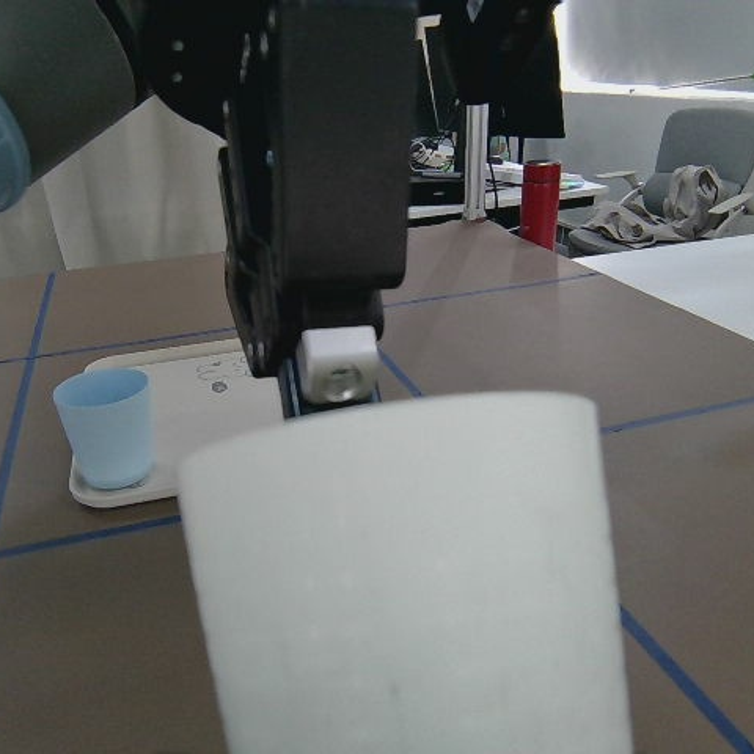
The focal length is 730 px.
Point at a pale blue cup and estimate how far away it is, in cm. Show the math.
Location: (104, 404)
Endpoints: (100, 369), (107, 488)
Size in pixels = √((107 - 100)² + (488 - 369)²) = 119 px
True size ≈ 10.2 cm
Distance from the camera = focal length × true size / size in pixels = 730 × 10.2 / 119 = 62.6 cm
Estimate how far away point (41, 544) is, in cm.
54.9
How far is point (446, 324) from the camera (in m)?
0.923
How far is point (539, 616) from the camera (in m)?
0.136
